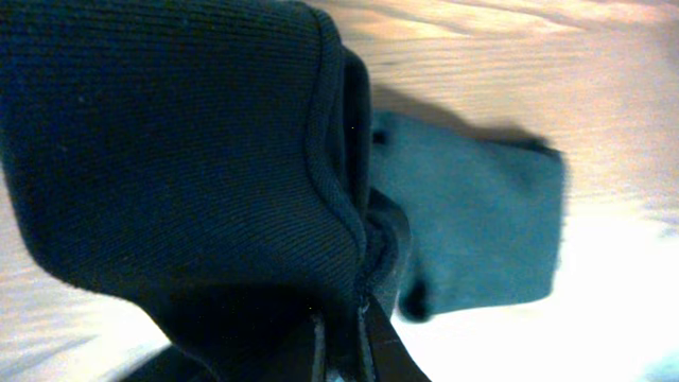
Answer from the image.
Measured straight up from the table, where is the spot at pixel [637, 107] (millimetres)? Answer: 0 mm.
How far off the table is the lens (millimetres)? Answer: 243 mm.
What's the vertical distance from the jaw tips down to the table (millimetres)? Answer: 156 mm.
